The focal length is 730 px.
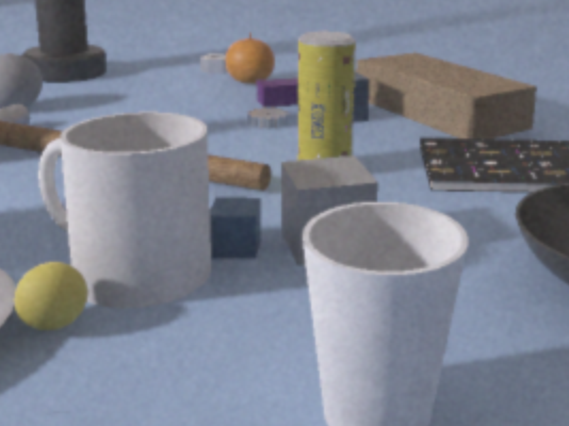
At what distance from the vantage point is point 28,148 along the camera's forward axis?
0.77 metres

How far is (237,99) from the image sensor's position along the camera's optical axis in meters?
0.97

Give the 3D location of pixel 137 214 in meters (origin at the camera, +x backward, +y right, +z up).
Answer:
(-0.477, -0.088, 0.001)

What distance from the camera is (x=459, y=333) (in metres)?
0.46

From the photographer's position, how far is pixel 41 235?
1.986 feet

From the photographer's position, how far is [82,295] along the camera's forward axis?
47.4cm

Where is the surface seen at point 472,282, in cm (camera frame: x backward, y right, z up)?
(-51.7, 13.4, -5.0)

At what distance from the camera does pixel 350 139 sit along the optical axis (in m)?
0.70

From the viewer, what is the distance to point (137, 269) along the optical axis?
493 millimetres

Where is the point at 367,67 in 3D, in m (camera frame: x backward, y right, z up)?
(-0.932, 0.107, 0.188)

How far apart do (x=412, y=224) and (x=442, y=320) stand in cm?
6.2

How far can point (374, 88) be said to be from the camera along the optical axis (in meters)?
0.93

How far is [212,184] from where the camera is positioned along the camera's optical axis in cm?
69.6
